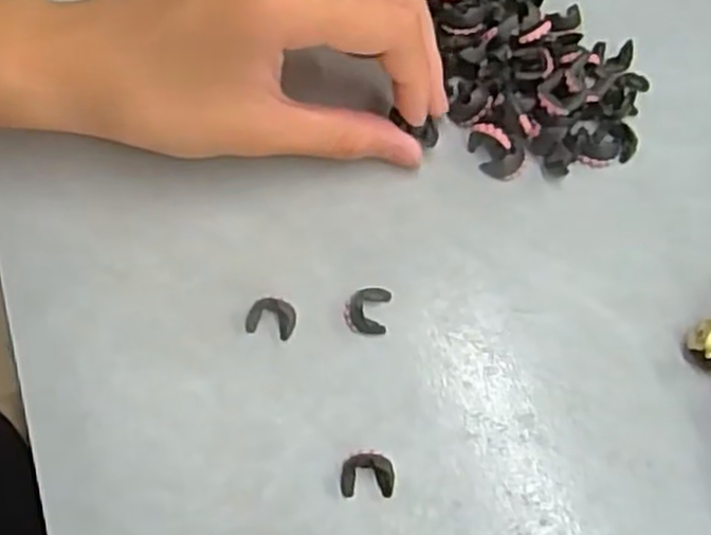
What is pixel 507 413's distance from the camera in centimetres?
25.2

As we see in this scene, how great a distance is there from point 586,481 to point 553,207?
9.6cm

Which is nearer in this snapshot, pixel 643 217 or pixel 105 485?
pixel 105 485

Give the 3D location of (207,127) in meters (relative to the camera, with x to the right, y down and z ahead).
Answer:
(-0.047, -0.045, 0.265)

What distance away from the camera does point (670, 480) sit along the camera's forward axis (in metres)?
0.24

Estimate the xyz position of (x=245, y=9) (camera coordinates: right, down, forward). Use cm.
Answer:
(-3.1, -7.4, 23.6)

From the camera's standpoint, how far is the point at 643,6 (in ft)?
1.05

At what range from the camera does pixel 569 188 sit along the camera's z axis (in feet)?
0.94

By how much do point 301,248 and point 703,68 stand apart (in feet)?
0.55

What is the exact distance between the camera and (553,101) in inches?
11.14

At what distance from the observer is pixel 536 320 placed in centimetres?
26.4

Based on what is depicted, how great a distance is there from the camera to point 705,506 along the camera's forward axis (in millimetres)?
235

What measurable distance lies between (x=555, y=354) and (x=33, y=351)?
6.74 inches

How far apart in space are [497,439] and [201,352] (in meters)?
0.10

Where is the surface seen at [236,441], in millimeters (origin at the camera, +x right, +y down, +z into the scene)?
(-37, 55, 253)

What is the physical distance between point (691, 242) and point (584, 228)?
3.6 centimetres

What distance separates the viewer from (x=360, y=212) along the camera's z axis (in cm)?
28.6

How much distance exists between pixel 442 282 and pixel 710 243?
9.2cm

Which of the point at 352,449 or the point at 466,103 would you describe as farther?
the point at 466,103

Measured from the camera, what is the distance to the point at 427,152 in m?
0.29
